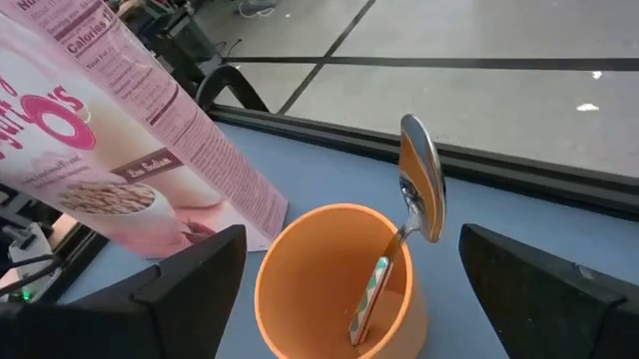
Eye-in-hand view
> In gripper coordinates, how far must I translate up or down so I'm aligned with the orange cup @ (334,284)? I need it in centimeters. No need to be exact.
Down 7 cm
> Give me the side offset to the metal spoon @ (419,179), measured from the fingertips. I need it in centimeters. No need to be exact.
Right 2 cm
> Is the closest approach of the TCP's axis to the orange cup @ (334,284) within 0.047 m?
No
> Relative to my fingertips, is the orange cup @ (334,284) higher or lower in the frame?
Lower
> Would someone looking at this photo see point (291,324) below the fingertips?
Yes
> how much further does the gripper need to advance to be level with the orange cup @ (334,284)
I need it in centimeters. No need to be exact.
6 cm
